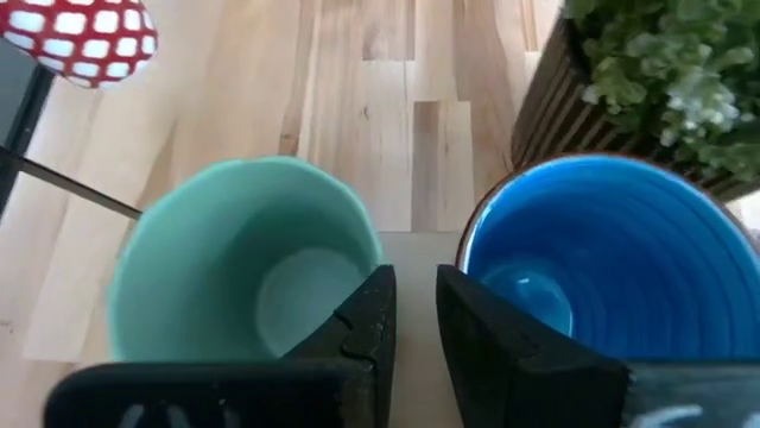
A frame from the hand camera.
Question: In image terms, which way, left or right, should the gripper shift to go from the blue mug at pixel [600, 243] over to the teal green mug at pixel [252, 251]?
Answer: Left

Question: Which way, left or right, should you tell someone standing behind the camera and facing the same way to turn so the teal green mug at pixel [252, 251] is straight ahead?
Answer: Left

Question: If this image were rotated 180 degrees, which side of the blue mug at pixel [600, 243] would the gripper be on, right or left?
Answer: Right

